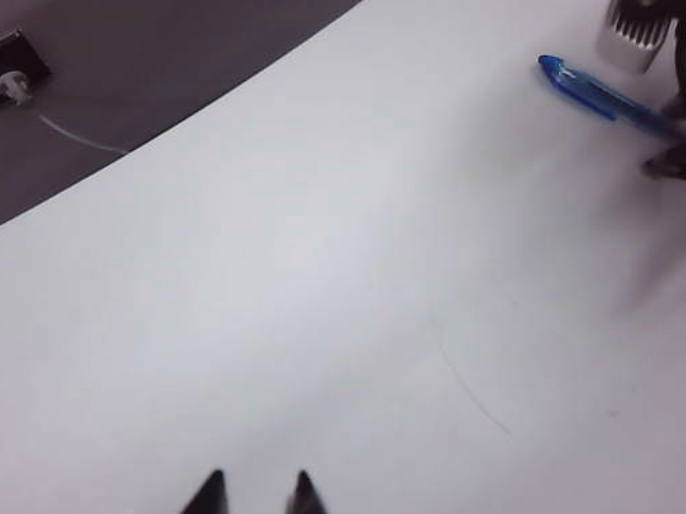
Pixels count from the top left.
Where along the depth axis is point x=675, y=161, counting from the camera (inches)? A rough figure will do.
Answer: 13 in
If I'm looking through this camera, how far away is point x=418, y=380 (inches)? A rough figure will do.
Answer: 12 in
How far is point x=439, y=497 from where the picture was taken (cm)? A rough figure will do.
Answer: 30 cm
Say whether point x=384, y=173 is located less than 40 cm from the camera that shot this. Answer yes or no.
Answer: yes
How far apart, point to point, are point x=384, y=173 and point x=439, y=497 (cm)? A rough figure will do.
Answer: 17 cm
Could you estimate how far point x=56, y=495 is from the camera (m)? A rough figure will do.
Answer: 0.29 m
